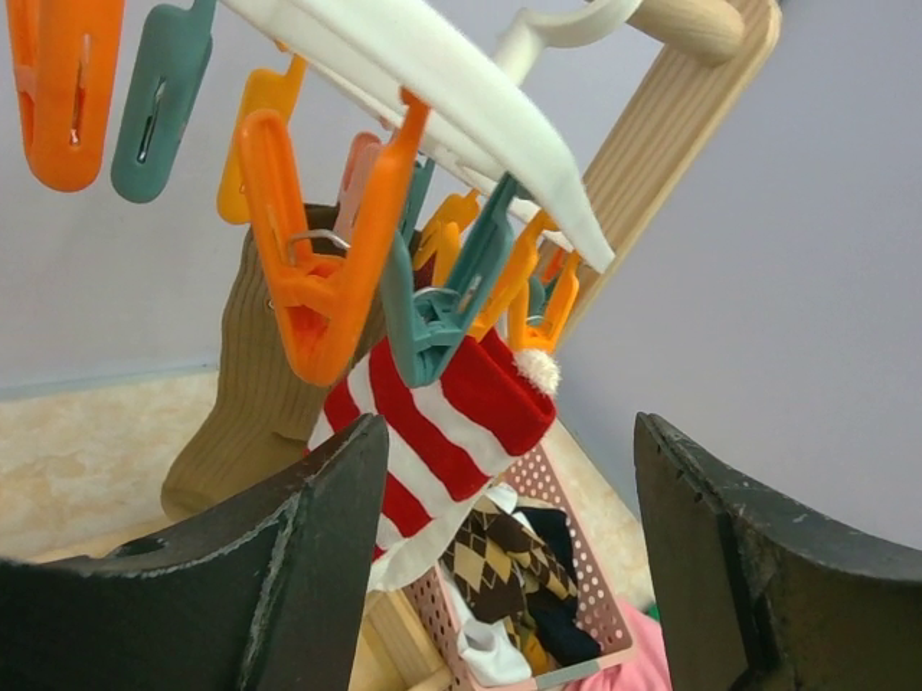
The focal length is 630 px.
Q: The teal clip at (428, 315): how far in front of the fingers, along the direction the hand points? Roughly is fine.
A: 3 cm
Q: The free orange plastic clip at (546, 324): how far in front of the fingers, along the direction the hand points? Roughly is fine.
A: 11 cm
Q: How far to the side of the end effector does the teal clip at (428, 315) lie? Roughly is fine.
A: Left by 2 cm
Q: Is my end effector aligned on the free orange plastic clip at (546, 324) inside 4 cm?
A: No
